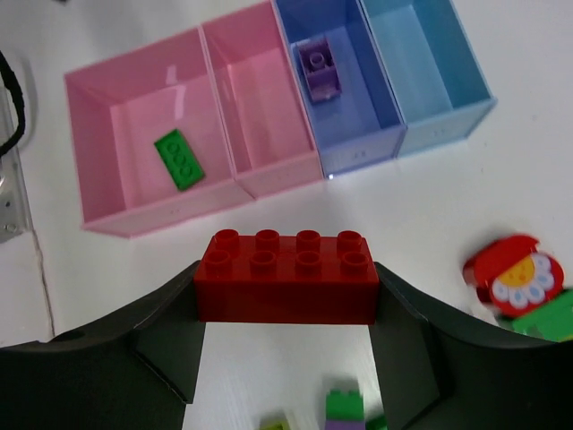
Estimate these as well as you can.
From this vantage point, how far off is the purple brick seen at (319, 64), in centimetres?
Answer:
Its depth is about 34.0 cm.
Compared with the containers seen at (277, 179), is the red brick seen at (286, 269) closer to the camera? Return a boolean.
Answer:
True
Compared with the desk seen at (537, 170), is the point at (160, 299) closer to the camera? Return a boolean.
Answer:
True
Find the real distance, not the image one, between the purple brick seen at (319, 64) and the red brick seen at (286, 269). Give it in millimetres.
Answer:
It's about 274 mm.
